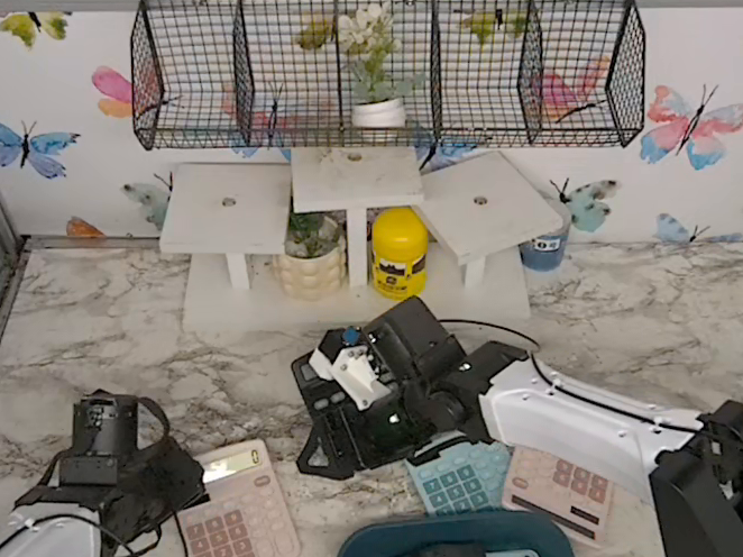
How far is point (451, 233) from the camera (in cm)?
103.5
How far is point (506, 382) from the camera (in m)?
0.70
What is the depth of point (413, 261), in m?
1.09
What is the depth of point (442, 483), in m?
0.96
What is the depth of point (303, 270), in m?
1.10
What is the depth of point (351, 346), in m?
0.87
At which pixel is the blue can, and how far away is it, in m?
(546, 253), 1.169 m
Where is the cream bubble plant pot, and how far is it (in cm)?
(312, 264), 109.8 cm
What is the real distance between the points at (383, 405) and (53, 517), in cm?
32.7
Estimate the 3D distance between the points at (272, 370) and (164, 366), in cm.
13.9
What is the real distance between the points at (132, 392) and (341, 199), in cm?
36.8
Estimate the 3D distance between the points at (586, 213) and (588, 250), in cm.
5.5
